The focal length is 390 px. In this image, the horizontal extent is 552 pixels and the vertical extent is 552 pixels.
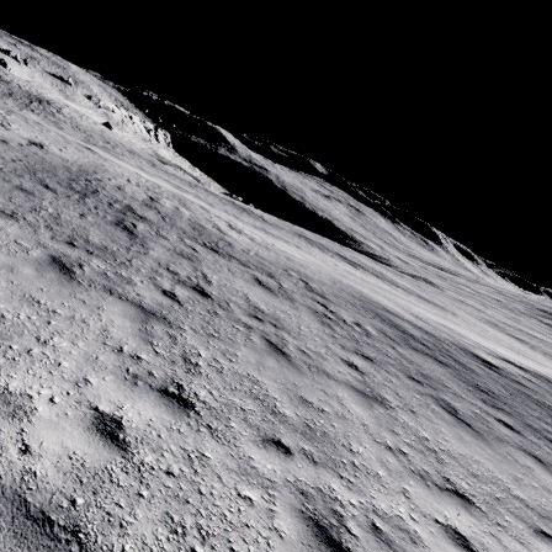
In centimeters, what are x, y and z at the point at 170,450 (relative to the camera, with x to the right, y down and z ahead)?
(-103, 170, 372)

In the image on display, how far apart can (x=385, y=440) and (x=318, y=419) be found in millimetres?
1168

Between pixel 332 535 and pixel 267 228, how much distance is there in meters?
45.2

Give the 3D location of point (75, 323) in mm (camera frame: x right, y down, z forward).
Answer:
(-2676, 643, 5104)

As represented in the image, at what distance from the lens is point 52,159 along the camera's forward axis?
14.0 meters

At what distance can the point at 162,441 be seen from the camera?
3778 millimetres

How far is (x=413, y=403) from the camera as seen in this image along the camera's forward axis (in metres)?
7.99

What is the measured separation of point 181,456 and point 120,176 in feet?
53.7

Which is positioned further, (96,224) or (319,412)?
(96,224)

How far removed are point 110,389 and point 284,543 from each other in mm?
2326

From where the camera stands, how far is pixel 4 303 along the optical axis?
15.6 ft

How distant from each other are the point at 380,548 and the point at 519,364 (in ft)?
57.8

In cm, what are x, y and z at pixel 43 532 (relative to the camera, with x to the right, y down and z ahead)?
(-152, 168, 243)

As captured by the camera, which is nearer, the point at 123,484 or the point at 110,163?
the point at 123,484

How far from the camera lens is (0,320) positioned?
4411 millimetres

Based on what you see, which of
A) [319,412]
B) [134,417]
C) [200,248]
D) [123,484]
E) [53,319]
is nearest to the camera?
[123,484]

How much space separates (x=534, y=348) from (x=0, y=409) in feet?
217

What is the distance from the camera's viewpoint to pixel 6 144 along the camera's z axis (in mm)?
12944

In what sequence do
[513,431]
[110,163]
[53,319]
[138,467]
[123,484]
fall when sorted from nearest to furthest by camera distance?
[123,484], [138,467], [53,319], [513,431], [110,163]

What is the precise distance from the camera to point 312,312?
36.0ft

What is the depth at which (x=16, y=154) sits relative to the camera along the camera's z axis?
12320 mm

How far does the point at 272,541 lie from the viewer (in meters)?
3.24

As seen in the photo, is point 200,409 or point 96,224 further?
point 96,224
